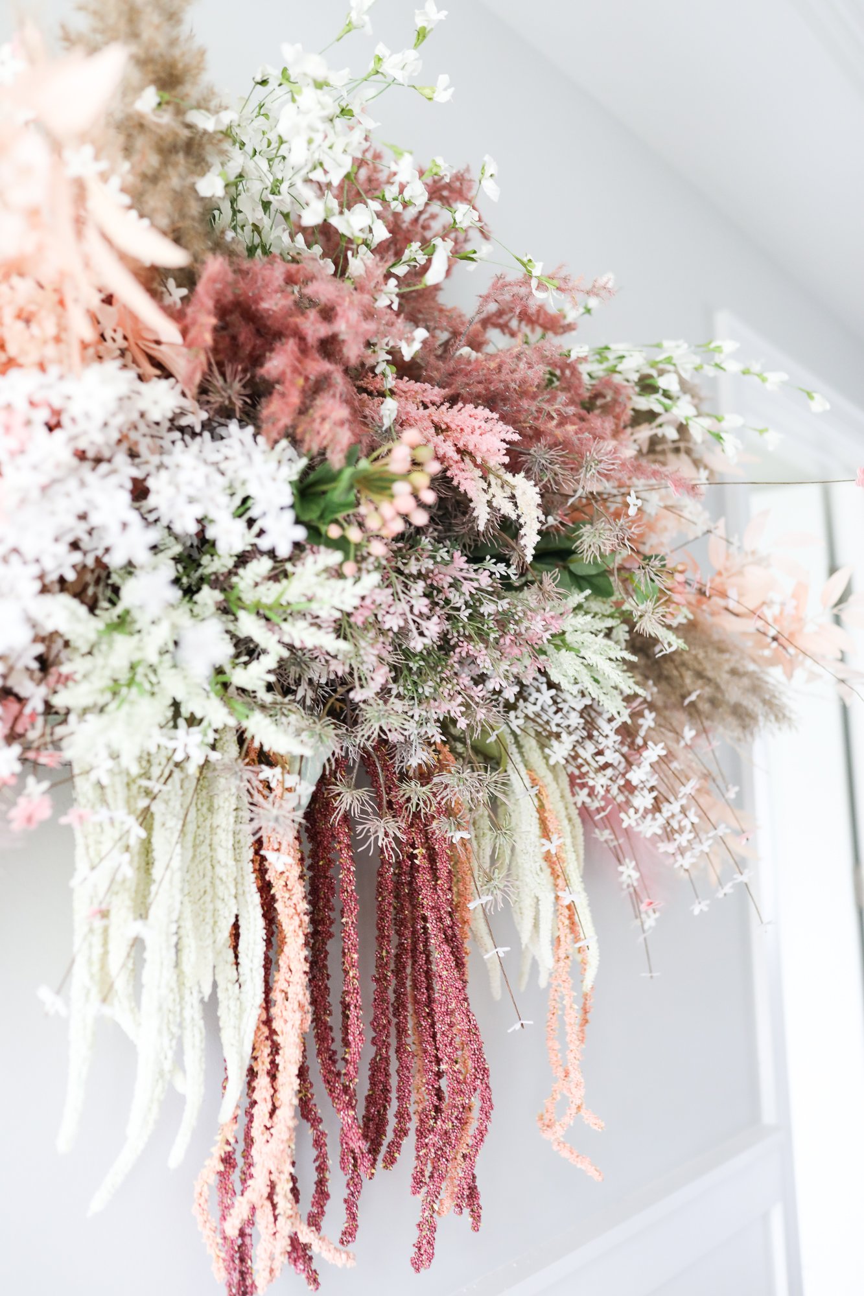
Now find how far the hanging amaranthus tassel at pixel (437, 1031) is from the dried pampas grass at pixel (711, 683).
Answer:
42.4 cm
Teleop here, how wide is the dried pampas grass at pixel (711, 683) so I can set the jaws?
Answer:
10.0 cm
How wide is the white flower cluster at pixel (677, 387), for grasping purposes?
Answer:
9.2 cm
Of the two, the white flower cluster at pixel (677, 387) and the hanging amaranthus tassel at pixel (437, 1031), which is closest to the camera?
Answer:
the hanging amaranthus tassel
